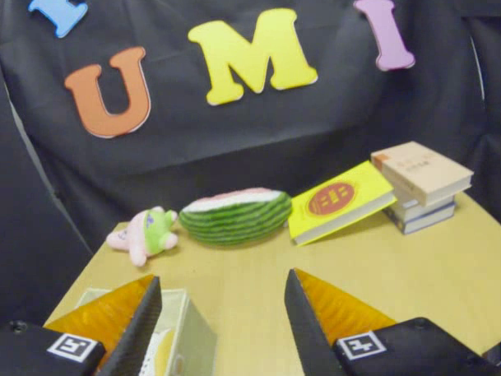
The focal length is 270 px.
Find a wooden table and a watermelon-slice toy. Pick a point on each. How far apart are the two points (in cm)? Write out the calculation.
Wooden table: at (424, 275), depth ≈ 36.6 cm
Watermelon-slice toy: at (235, 215), depth ≈ 61.4 cm
Difference in the image plane ≈ 39.5 cm
Depth difference = 61.4 - 36.6 = 24.8 cm
Total distance = √(difference in the image plane² + depth difference²) = √(39.5² + 24.8²) = 46.6 cm
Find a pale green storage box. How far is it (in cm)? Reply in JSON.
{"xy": [186, 365], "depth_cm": 25.6}
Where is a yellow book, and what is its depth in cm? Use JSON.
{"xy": [340, 201], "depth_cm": 59.8}
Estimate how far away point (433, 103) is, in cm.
68.3
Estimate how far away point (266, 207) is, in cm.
62.2
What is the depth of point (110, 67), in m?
0.76
